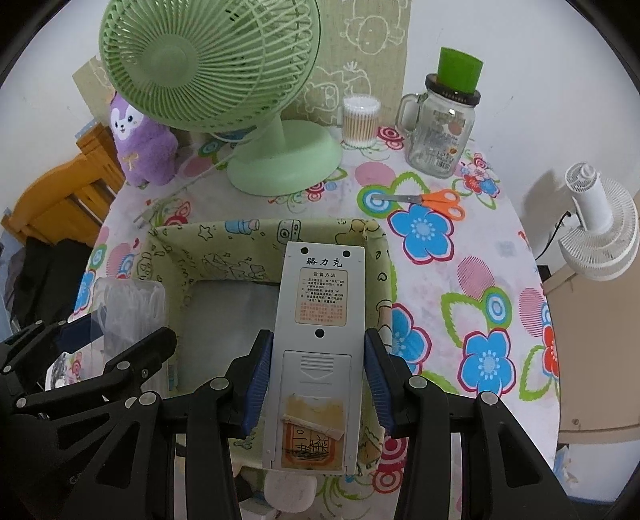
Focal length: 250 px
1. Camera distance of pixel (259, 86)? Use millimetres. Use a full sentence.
The z-distance from the camera to pixel (259, 86) is 149 millimeters.
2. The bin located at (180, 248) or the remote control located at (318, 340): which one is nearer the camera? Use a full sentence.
Of the bin located at (180, 248) and the remote control located at (318, 340), the lower depth value goes to the remote control.
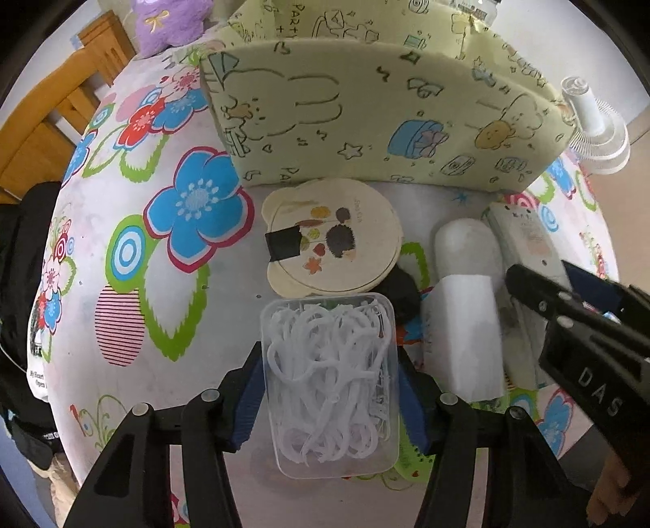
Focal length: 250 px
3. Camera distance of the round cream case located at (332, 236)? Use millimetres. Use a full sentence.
The z-distance from the camera to the round cream case located at (332, 236) is 134 millimeters.
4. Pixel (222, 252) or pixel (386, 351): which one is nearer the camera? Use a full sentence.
Of pixel (222, 252) and pixel (386, 351), the lower depth value goes to pixel (386, 351).
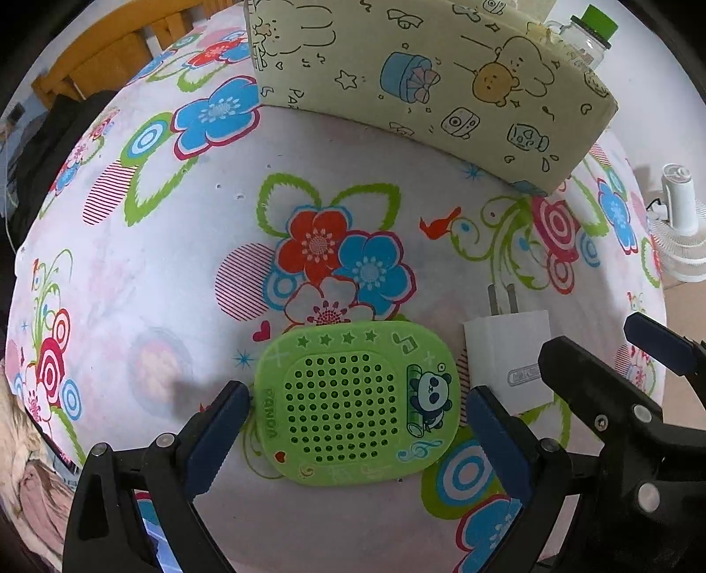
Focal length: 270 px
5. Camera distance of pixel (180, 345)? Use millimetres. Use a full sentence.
The z-distance from the camera to pixel (180, 345) is 115 millimeters.
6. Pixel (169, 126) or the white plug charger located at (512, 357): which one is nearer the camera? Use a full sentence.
Of pixel (169, 126) and the white plug charger located at (512, 357), the lower depth value goes to the white plug charger located at (512, 357).
